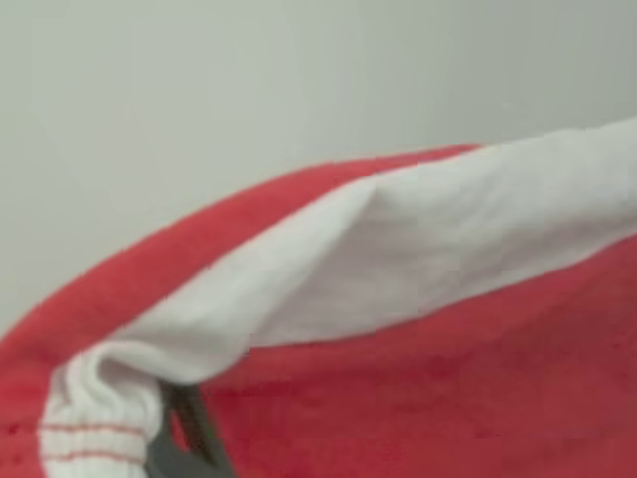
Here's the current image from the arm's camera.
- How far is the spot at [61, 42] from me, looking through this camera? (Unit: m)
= 0.321
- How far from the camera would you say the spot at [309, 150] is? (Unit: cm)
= 46.7
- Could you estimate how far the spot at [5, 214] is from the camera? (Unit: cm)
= 31.2
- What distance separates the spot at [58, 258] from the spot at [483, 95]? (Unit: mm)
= 397
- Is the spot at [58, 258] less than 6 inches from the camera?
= Nope.
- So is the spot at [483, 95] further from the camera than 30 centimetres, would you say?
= Yep.
